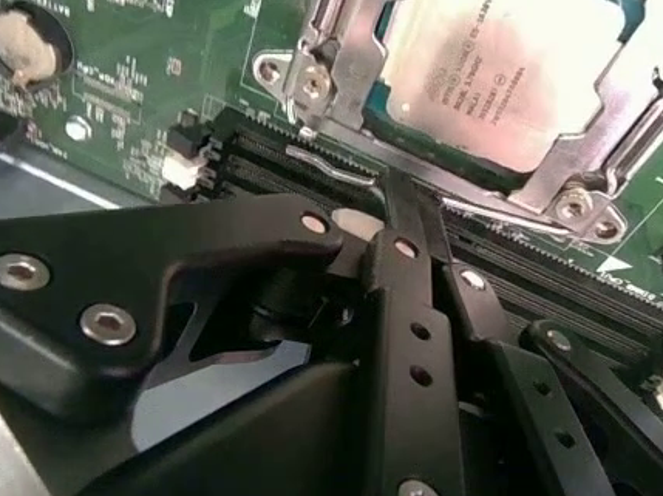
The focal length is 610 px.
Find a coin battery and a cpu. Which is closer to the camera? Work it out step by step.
Coin battery: pixel (28, 39), depth ≈ 16.3 cm
Cpu: pixel (506, 56), depth ≈ 12.9 cm
Compare the depths: 12.9 < 16.3
Answer: cpu
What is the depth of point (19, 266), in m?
0.074
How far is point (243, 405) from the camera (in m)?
0.077
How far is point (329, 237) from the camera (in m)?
0.118
